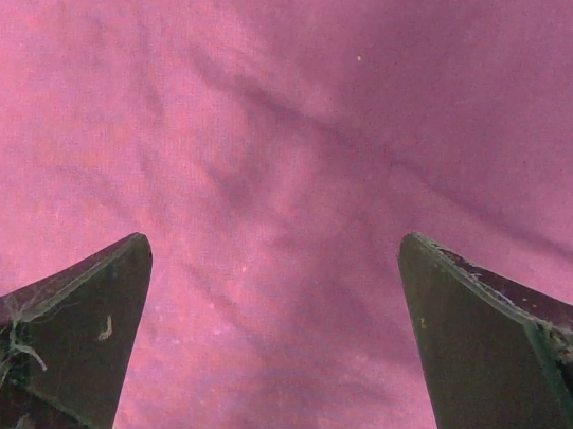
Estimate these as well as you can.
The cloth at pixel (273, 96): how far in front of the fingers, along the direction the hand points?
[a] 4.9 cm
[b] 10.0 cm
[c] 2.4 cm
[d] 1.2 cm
b
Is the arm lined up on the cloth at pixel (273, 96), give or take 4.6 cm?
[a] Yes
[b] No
a
